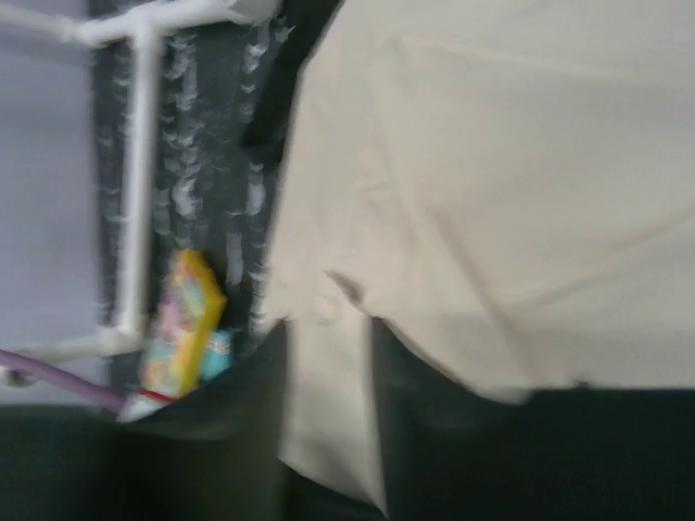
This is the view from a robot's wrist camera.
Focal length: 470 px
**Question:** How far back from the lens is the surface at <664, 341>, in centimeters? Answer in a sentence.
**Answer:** The estimated depth of the surface at <664, 341> from the camera is 17.6cm.

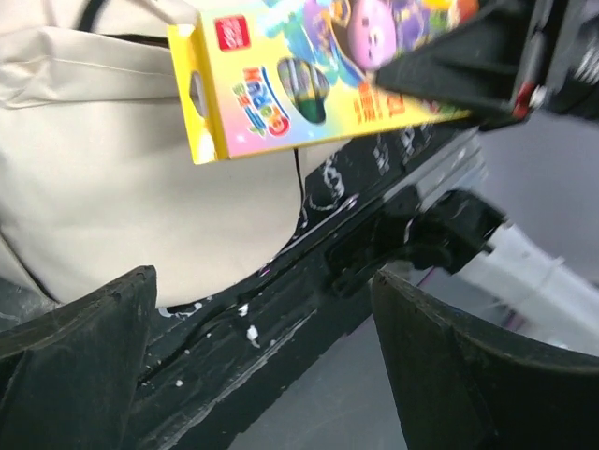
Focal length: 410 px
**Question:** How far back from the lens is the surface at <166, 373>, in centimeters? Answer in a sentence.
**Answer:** The estimated depth of the surface at <166, 373> from the camera is 37.4cm.

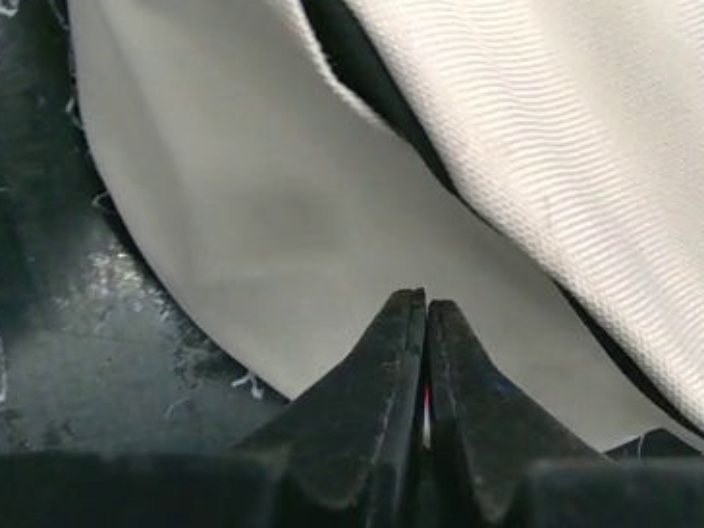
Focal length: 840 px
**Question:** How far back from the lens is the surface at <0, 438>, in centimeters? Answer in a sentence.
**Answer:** The estimated depth of the surface at <0, 438> from the camera is 20.9cm.

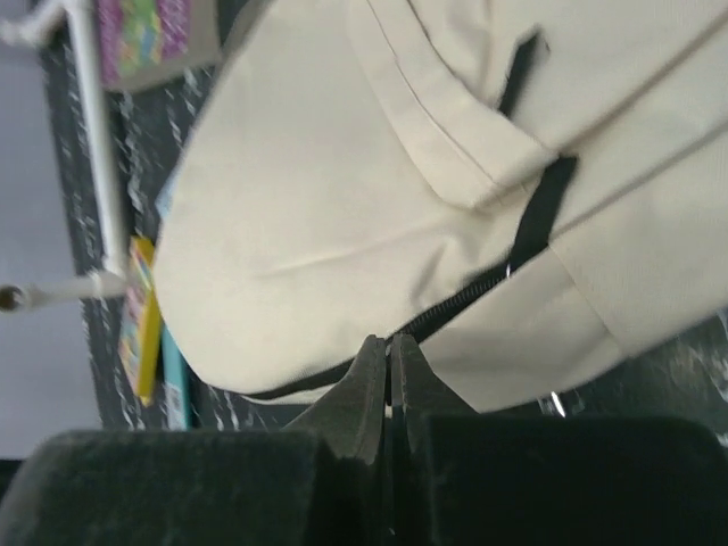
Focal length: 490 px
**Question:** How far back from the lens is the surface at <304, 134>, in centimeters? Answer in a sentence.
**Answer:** The estimated depth of the surface at <304, 134> from the camera is 20.8cm.

